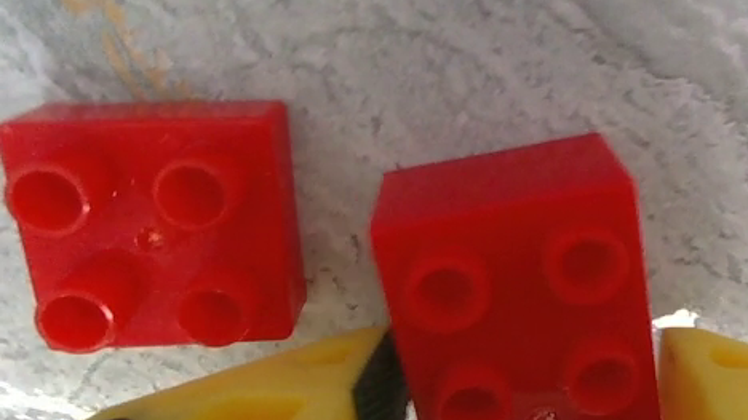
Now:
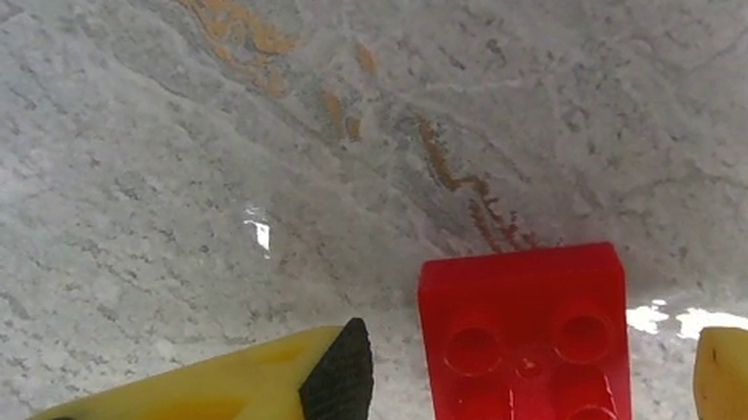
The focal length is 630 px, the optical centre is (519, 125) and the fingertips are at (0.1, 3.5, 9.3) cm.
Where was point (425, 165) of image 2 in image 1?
out of view
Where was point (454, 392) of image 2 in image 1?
[49, 261]
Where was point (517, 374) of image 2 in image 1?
[133, 244]
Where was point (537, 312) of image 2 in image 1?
[152, 166]
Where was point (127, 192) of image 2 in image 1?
out of view
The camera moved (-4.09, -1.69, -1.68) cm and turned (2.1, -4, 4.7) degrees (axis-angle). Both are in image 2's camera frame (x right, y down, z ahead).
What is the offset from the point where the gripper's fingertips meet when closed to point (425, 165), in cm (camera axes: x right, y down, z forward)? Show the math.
Match in image 1: out of view, so can't triangulate
Estimated depth ≈ 9.8 cm
Right of the camera = (x − centre x) × depth ÷ focal length = (425 − 519) × 9.8 ÷ 630 = -1.5 cm
Down from the camera = (y − centre y) × depth ÷ focal length = (165 − 125) × 9.8 ÷ 630 = 0.6 cm
Offset = (right, down, depth) − fingertips = (-1.5, 0.6, 9.8) − (0.1, 3.5, 9.3) = (-1.6, -2.9, 0.5) cm
Between the fingers? no
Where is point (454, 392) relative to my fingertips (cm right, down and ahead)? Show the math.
Match in image 1: (49, 261)
Lens distortion: small
Corrected for the turn = (49, 261) rotated by (-2.1, 4, -4.7) degrees = (123, 313)
Shift in x = 123 − 454 = -331 px
Pixels from centre = 123 − 519 = -396 px
Depth = (focal length × move right − pixels from centre × move ahead) ÷ shift = (630 × (-4.09) − (-396) × (-1.68)) ÷ (-331) = (-2576.7 − 665.28) ÷ (-331) = -3241.98 ÷ (-331) = 9.8 cm
Right of the camera = (x − centre x) × depth ÷ focal length = (454 − 519) × 9.8 ÷ 630 = -1.0 cm
Down from the camera = (y − centre y) × depth ÷ focal length = (392 − 125) × 9.8 ÷ 630 = 4.2 cm
Offset = (right, down, depth) − fingertips = (-1.0, 4.2, 9.8) − (0.1, 3.5, 9.3) = (-1.1, 0.7, 0.5) cm
Between the fingers? yes
